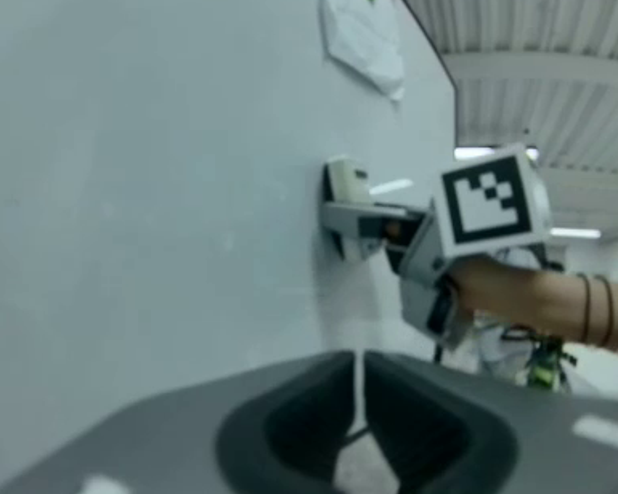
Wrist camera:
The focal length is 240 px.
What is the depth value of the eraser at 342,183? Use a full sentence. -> The camera's distance to the eraser at 342,183 comes out to 9.8 in.
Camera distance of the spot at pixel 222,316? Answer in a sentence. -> In this image, the depth of the spot at pixel 222,316 is roughly 7.7 in.
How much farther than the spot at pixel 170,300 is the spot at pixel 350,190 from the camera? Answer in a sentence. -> The difference in camera distance, the spot at pixel 350,190 minus the spot at pixel 170,300, is 3.1 in.
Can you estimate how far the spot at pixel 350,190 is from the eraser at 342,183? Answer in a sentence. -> The real-world distance between the eraser at 342,183 and the spot at pixel 350,190 is approximately 0.4 in.
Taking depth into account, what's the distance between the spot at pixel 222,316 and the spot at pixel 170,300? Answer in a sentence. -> The spot at pixel 170,300 lies at a distance from the spot at pixel 222,316 of about 1.7 in.
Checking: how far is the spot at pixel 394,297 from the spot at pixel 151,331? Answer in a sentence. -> The direct distance between the spot at pixel 394,297 and the spot at pixel 151,331 works out to 13.4 in.
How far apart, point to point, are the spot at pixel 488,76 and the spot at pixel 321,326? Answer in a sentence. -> The spot at pixel 321,326 lies at a distance from the spot at pixel 488,76 of about 100.3 in.
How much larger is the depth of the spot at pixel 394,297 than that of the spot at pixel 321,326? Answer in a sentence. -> The extra depth of the spot at pixel 394,297 over the spot at pixel 321,326 is 4.7 in.
